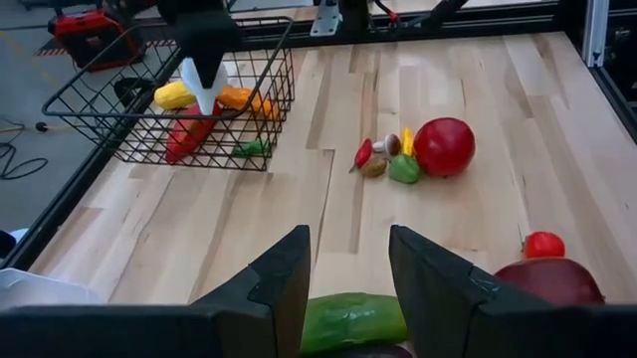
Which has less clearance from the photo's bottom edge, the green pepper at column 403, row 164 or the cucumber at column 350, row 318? The cucumber.
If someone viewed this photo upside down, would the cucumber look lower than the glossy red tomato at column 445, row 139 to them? No.
